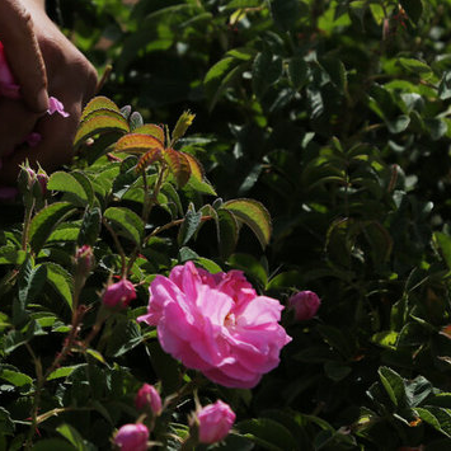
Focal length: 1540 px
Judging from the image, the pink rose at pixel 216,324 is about 0.065 meters long.
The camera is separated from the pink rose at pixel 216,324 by 0.675 meters.
